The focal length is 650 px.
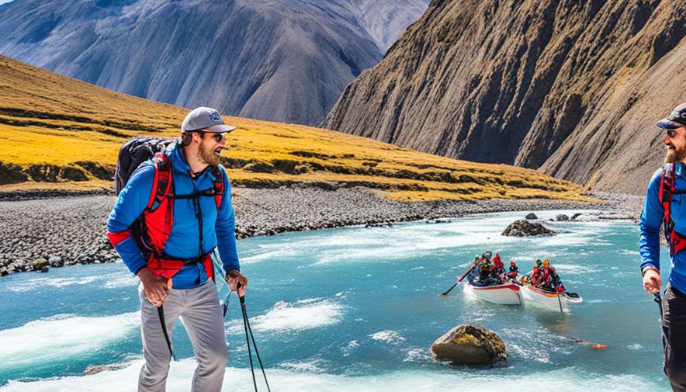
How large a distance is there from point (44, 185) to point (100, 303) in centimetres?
3460

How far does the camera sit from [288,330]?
2202 centimetres

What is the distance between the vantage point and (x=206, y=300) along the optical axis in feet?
21.4

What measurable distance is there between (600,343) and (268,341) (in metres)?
10.2

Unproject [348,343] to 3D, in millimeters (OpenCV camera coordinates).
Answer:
(165, 4600, 20478)

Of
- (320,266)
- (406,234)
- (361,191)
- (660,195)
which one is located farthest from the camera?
(361,191)

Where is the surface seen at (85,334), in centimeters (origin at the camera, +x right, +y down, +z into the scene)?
(-847, 454, 2169)

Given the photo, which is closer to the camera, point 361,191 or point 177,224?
point 177,224

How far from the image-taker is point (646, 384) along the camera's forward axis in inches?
620

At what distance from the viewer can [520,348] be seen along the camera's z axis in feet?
64.3

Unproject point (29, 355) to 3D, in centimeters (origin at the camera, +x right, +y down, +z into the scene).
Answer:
(-924, 467, 1946)

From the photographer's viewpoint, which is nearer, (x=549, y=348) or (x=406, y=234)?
(x=549, y=348)

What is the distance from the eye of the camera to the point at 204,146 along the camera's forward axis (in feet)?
21.1

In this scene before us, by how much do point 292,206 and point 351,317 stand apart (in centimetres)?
3839

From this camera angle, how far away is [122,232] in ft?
20.0

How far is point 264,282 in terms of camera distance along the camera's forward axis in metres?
30.1

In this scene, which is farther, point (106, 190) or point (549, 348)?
point (106, 190)

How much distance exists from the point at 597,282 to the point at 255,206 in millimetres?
35543

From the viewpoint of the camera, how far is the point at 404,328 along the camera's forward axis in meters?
22.1

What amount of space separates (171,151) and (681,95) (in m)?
75.0

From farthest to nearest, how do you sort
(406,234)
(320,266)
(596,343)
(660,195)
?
(406,234), (320,266), (596,343), (660,195)

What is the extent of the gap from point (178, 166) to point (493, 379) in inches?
497

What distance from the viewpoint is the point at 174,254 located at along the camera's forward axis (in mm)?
6358
